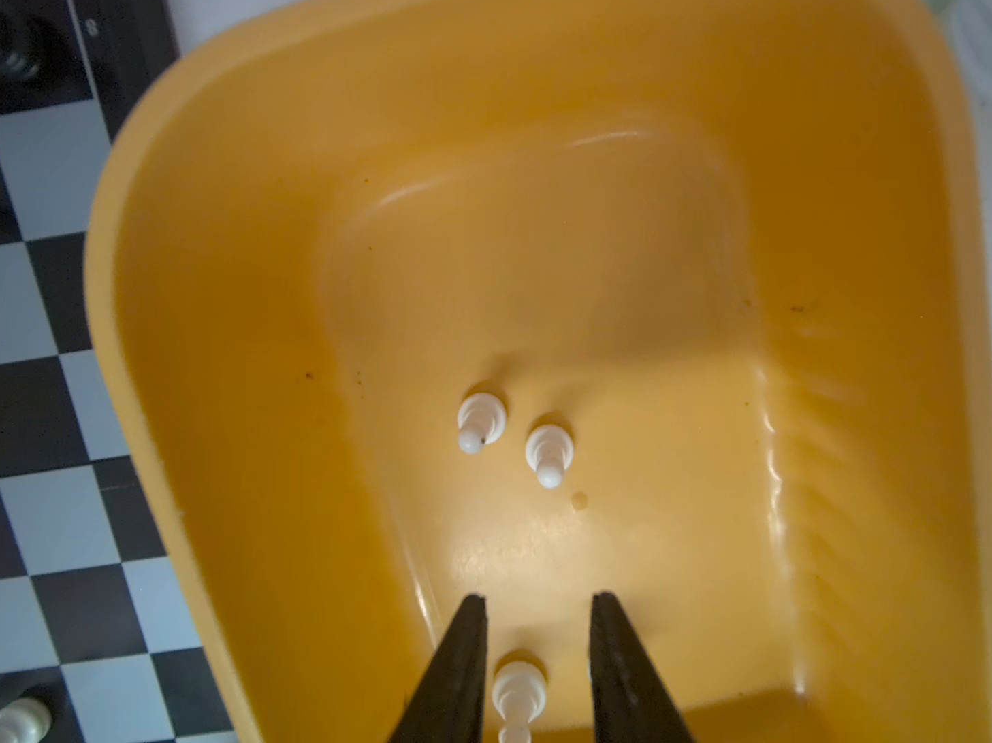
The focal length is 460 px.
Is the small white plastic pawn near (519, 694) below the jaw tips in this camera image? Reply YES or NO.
YES.

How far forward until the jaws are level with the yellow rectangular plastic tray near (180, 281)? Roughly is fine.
3 centimeters along the approach axis.

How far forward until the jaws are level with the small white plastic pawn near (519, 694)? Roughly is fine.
3 centimeters along the approach axis.

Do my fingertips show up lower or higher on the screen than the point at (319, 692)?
The fingertips are higher in the 2D image.

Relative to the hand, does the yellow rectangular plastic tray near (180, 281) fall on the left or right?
From what I can see, left.

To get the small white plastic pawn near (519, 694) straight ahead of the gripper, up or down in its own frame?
You'd move down.

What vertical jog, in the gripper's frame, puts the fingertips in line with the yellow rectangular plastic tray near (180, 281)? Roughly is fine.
You'd move 6 centimeters up.

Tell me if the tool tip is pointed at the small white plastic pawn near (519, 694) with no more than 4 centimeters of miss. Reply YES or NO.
NO

